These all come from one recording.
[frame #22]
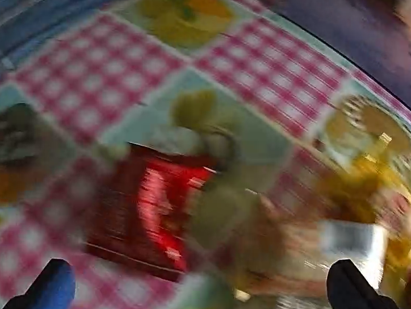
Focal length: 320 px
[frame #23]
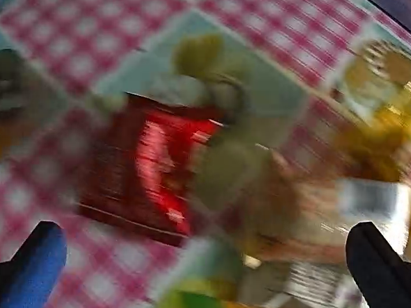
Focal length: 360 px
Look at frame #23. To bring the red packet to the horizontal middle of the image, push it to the right.
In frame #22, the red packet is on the left.
